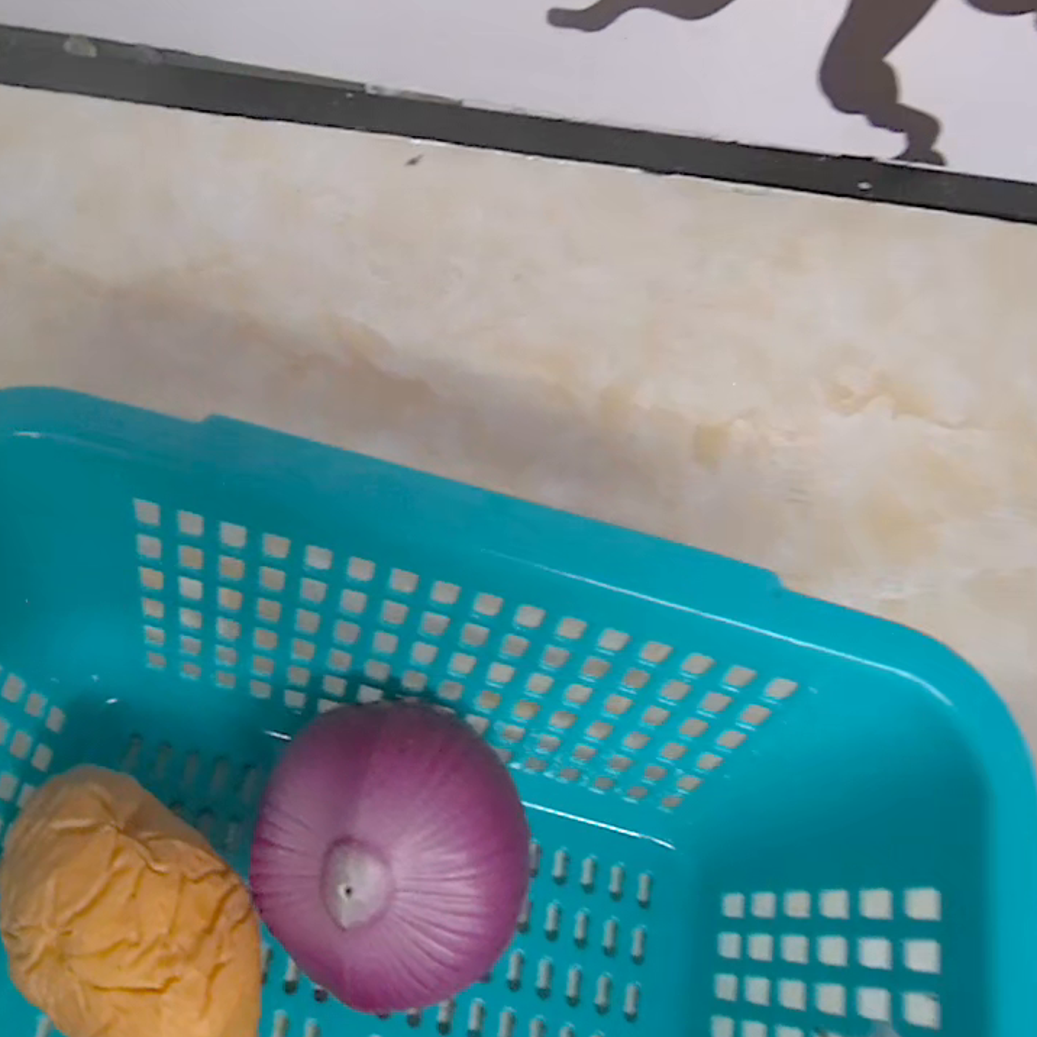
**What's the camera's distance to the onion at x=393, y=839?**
approx. 23.3 centimetres

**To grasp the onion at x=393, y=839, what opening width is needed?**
approx. 6.9 centimetres

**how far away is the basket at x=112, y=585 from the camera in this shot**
approx. 25.8 centimetres

